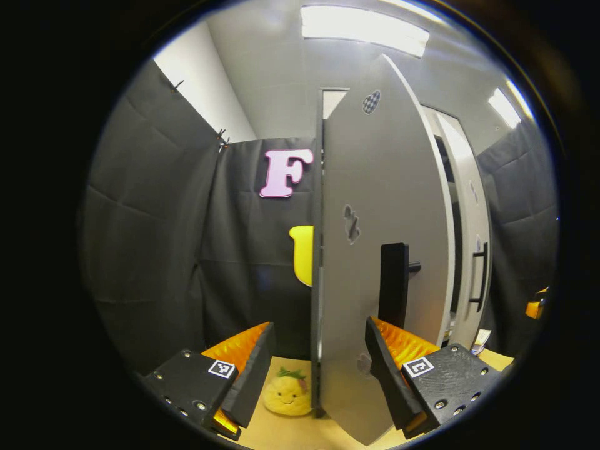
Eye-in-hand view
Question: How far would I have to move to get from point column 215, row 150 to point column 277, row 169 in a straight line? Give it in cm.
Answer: ~60.8cm

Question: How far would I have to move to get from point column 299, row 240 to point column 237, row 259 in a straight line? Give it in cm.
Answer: ~41.5cm

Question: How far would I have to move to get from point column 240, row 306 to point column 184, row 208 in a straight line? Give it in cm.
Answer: ~78.0cm

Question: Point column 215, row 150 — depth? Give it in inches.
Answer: ~53.8in

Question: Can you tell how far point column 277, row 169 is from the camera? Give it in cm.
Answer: ~120.8cm

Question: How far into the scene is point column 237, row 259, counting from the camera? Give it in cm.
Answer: ~113.6cm

